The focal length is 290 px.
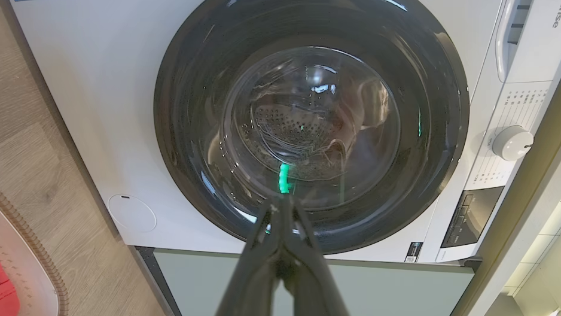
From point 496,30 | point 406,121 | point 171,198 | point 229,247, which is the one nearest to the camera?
point 496,30

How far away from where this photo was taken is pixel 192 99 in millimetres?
455

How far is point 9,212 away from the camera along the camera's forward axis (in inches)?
13.24

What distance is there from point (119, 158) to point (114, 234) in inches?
10.42

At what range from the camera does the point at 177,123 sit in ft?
1.541

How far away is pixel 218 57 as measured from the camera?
423mm

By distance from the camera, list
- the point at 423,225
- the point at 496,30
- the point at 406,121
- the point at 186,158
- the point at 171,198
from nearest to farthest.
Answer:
the point at 496,30 < the point at 406,121 < the point at 186,158 < the point at 423,225 < the point at 171,198

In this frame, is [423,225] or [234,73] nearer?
[234,73]

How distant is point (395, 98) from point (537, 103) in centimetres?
19.9

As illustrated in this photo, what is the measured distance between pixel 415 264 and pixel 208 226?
1.557 feet

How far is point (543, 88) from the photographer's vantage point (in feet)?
1.281

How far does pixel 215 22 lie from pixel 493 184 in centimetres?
50.9

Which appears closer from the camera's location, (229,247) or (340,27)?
(340,27)

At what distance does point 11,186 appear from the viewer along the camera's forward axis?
47.6cm

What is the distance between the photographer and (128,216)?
2.159 feet

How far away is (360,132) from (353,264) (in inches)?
13.58

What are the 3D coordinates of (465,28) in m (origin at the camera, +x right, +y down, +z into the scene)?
(0.236, -0.166, 0.366)

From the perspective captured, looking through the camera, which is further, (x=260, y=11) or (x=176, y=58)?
(x=176, y=58)

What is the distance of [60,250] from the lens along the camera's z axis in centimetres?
57.0

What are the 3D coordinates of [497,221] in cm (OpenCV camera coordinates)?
(43.1, 12.7, 55.7)

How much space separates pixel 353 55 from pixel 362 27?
4.4 cm

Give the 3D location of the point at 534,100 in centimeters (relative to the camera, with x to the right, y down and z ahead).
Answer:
(36.3, -8.2, 40.1)

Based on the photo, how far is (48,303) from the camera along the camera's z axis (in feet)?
1.282
